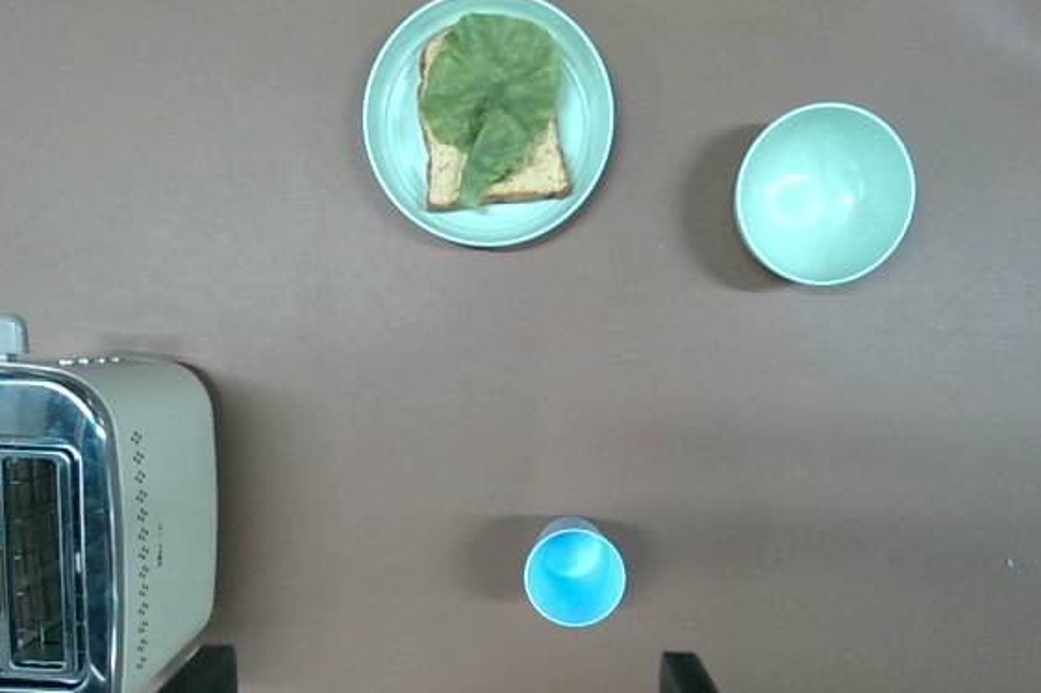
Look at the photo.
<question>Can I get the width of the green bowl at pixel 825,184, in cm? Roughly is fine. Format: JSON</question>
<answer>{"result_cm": 13}</answer>
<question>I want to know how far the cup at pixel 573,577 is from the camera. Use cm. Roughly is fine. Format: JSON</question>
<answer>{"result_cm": 62}</answer>
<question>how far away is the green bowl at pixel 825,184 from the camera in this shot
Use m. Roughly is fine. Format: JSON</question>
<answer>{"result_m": 0.58}</answer>
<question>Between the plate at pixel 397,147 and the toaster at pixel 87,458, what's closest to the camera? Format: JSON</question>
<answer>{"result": "toaster"}</answer>
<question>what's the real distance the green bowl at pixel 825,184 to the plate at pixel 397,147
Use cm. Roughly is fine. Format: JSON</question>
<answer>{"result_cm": 35}</answer>
